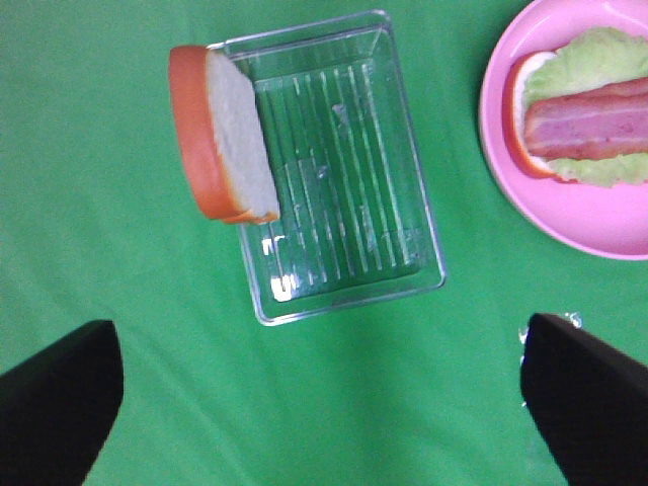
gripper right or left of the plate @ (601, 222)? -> left
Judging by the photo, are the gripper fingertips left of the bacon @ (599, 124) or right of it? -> left
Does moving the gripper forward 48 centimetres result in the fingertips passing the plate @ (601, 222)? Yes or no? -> yes
